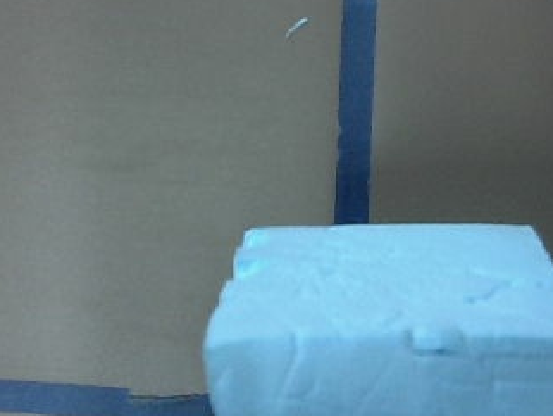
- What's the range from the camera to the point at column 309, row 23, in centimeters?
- 22.7 cm or so.
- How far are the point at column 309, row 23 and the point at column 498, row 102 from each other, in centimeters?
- Just about 5.9 cm.
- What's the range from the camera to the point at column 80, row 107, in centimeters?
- The camera is 23.9 cm from the point at column 80, row 107.
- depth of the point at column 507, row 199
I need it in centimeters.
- Approximately 22.7 cm.
